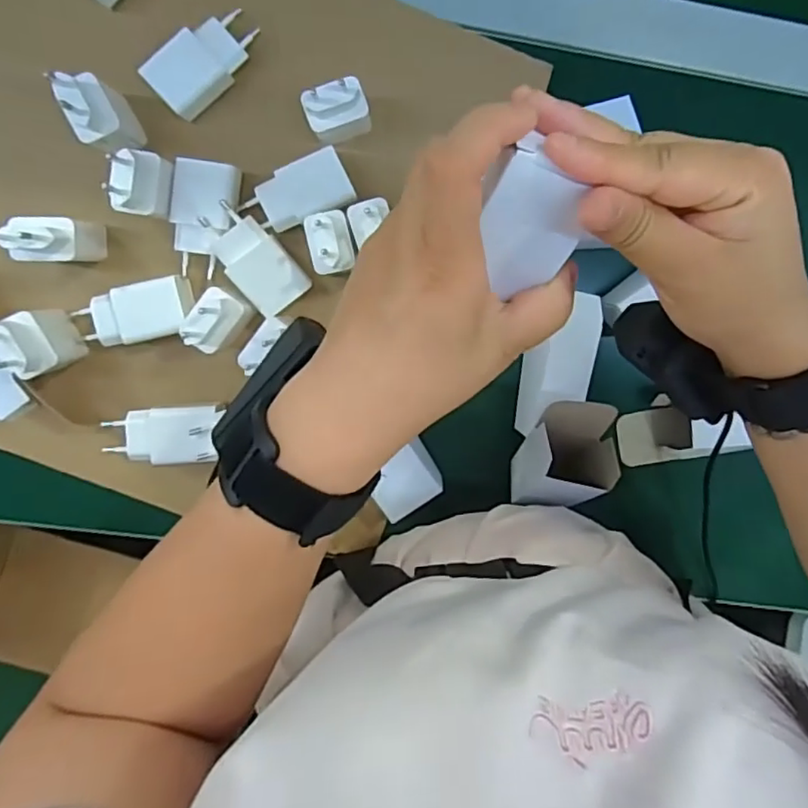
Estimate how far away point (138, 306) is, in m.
0.40
